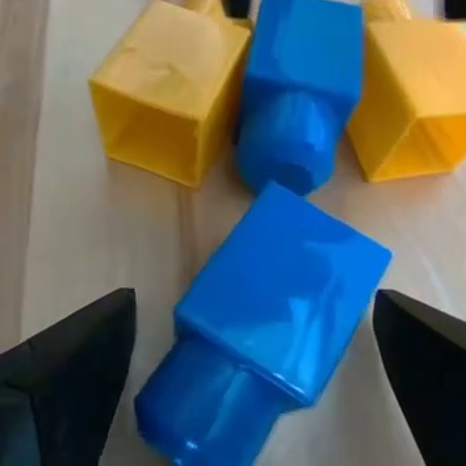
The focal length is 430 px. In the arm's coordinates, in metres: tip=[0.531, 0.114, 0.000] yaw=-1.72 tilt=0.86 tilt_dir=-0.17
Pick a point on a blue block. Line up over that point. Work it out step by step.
Blue block: pixel (272, 306)
Going straight down, the gripper lands at: (256, 304)
Gap right in the picture ≈ -0.001 m
Gap up in the picture ≈ -0.011 m
Picture right, in the arm's axes = (cos(yaw), sin(yaw)) = (cos(-1.72), sin(-1.72)) = (-0.149, -0.989)
Picture up, in the arm's axes = (-sin(yaw), cos(yaw)) = (0.989, -0.149)
Move = gap right × picture right + gap up × picture up = -0.001 × (-0.149, -0.989) + (-0.011) × (0.989, -0.149) = (-0.011, 0.003) m
New position = tip + move = (0.531, 0.114) + (-0.011, 0.003) = (0.520, 0.117) m
Length of the move = √((-0.011)² + 0.003²) = 0.011 m
Lined up already (within 0.02 m)? 0.011 < 0.02, so yes
